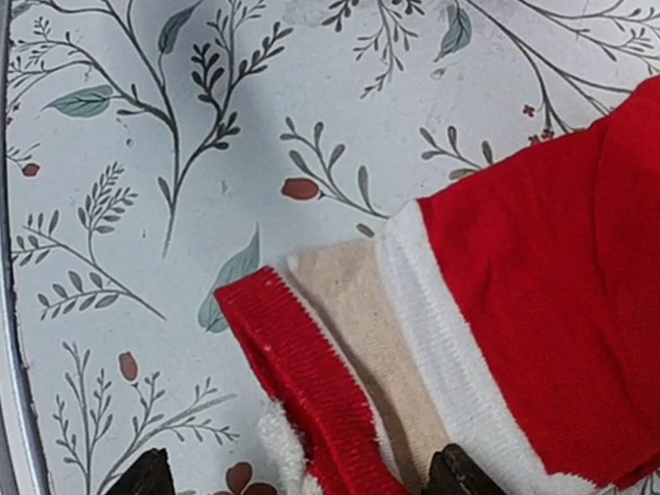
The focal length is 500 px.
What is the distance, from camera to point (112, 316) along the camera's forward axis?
0.14 meters

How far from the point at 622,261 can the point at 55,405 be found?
6.21 inches

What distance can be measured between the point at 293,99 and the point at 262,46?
28 mm

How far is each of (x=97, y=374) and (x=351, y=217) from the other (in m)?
0.09

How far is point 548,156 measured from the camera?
0.397ft

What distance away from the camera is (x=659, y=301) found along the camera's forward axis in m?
0.10

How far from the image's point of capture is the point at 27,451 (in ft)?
0.41

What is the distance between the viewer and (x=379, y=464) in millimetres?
93

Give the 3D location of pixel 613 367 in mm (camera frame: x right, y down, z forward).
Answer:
(63, 27, 98)

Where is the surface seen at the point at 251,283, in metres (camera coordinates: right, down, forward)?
(-0.018, 0.008, 0.115)

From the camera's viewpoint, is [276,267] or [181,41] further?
[181,41]

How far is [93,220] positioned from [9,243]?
37 mm

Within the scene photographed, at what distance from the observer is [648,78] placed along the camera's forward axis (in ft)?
0.42

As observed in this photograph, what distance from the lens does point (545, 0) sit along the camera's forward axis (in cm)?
15.3

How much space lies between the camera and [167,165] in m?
0.15

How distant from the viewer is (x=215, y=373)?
0.414ft

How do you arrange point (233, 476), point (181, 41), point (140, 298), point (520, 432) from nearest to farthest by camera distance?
point (520, 432) < point (233, 476) < point (140, 298) < point (181, 41)

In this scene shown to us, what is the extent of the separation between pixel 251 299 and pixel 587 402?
0.08 meters

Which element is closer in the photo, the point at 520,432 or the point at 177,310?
the point at 520,432

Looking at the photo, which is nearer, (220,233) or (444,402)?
(444,402)

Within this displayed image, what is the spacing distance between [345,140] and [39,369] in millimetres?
117

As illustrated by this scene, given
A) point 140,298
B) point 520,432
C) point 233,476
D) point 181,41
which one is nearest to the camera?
point 520,432

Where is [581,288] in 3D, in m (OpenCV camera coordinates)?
(0.059, 0.010, 0.108)
